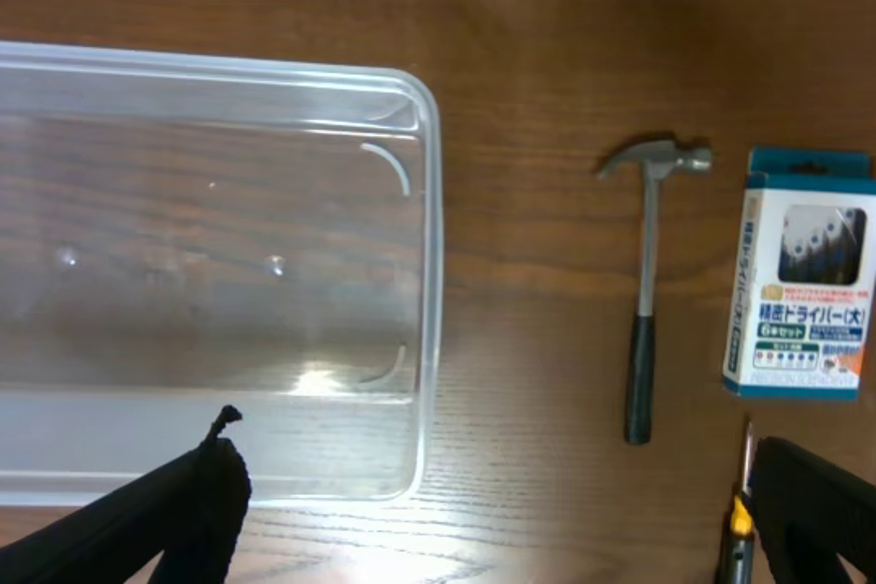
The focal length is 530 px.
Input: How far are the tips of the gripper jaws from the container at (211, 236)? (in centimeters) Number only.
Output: 27.5
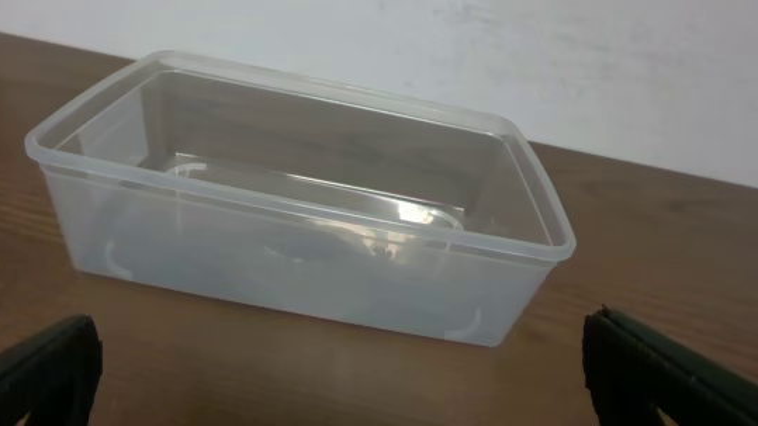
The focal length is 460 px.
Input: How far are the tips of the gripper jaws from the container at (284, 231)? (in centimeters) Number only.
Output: 16.8
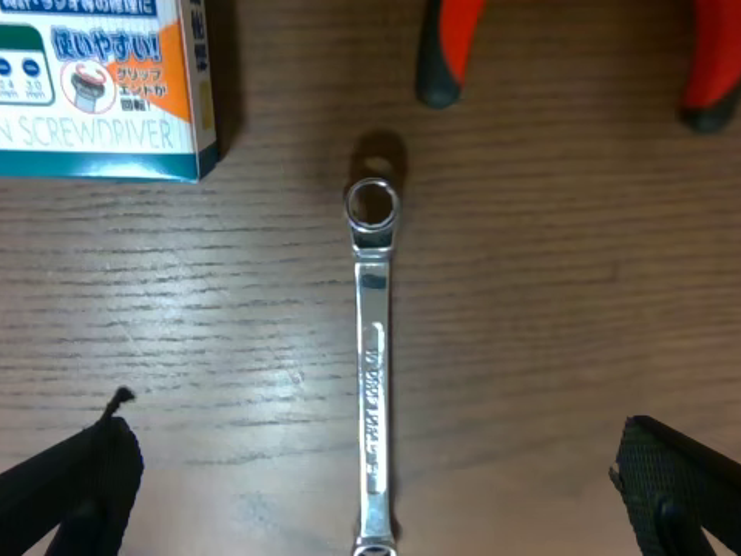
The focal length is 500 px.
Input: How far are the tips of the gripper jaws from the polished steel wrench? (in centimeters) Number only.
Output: 6.4
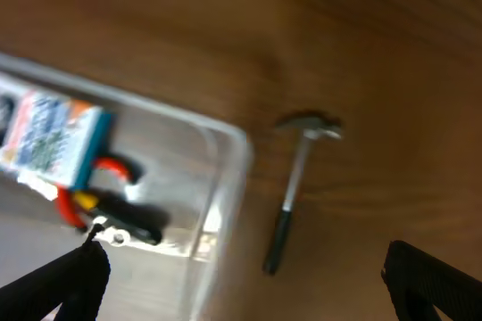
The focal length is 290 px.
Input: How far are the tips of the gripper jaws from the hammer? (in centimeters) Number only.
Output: 21.5
